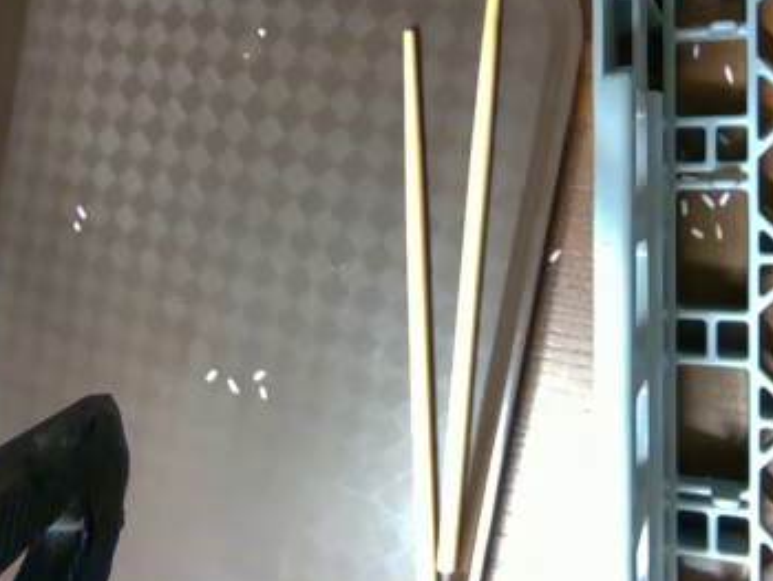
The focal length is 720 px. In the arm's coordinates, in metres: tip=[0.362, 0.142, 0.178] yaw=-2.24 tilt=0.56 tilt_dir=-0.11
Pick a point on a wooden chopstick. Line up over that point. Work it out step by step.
Wooden chopstick: at (480, 160)
Spot straight below the gripper: (620, 302)
Error right in the image ~ -0.053 m
Error up in the image ~ 0.054 m
Image right, in the arm's axes = (cos(yaw), sin(yaw)) = (cos(-2.24), sin(-2.24)) = (-0.620, -0.784)
Image up, in the arm's axes = (-sin(yaw), cos(yaw)) = (0.784, -0.620)
Move = error right * image right + error up * image up = -0.053 * (-0.620, -0.784) + 0.054 * (0.784, -0.620) = (0.075, 0.008) m
Goal = tip + move = (0.362, 0.142) + (0.075, 0.008) = (0.437, 0.150) m
Distance to move = sqrt(0.075**2 + 0.008**2) = 0.075 m
Lined up before moving (within 0.02 m)? 0.075 >= 0.02, so no
